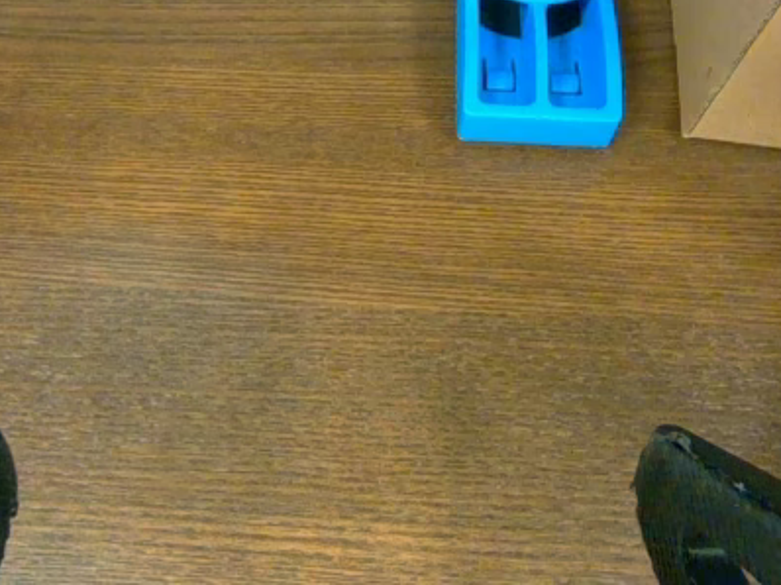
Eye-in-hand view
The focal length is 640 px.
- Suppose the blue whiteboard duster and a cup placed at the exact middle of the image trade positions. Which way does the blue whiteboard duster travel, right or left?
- left
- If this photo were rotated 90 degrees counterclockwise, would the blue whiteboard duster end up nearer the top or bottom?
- top
